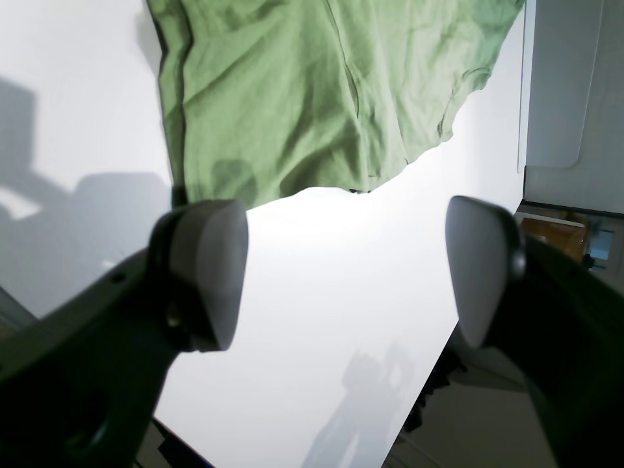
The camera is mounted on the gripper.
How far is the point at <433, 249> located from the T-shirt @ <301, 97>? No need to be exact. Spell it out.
thirteen inches
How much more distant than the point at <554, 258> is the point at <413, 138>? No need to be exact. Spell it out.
twelve inches
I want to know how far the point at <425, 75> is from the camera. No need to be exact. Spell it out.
fourteen inches
